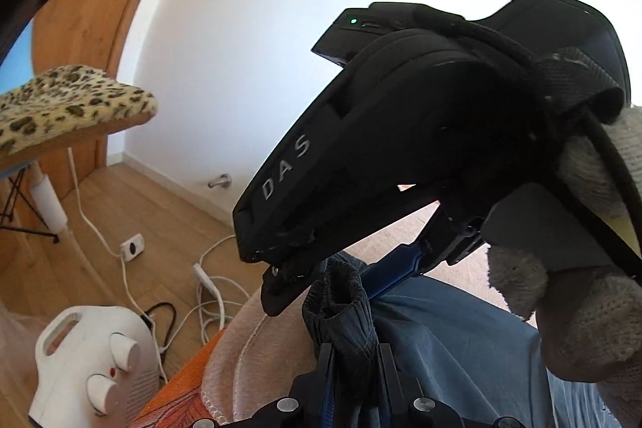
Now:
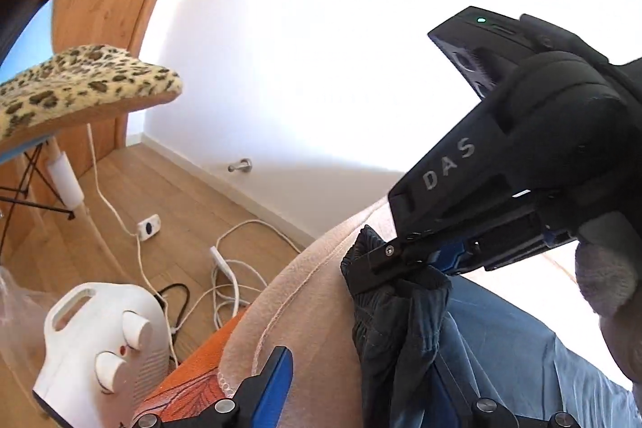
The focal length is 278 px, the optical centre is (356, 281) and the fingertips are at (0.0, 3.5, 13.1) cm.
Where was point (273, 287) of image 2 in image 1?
[250, 304]
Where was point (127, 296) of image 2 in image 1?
[113, 318]
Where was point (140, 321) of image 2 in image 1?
[128, 342]
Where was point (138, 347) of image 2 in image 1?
[127, 368]
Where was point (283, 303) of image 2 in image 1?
[261, 320]
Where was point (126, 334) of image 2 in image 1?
[115, 356]
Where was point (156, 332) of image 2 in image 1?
[145, 352]
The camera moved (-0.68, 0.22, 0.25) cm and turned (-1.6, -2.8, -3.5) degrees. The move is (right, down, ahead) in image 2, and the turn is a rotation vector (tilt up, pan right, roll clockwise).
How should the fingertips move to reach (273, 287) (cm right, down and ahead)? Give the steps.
Same point in image 1: (250, 304)
Lens distortion: small
Without the rotation = (250, 304) rotated by (1.6, 2.8, 3.5) degrees = (264, 290)
Disparity in x = 264 - 273 = -9 px, too small to triangulate
Depth: about 14.5 cm
Right of the camera: about -4.5 cm
Down from the camera: about 0.3 cm
Offset = (right, down, depth) - fingertips = (-4.5, 0.3, 14.5) - (0.0, 3.5, 13.1) = (-4.5, -3.2, 1.4) cm
Would the fingertips close on that exact spot? no
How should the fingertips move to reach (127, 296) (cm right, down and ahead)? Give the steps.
Same point in image 1: (113, 318)
Lens distortion: too large to triangulate
Depth: about 22.0 cm
Right of the camera: about -24.5 cm
Down from the camera: about 1.6 cm
Offset = (right, down, depth) - fingertips = (-24.5, 1.6, 22.0) - (0.0, 3.5, 13.1) = (-24.5, -1.9, 8.9) cm
Would the fingertips close on that exact spot? no
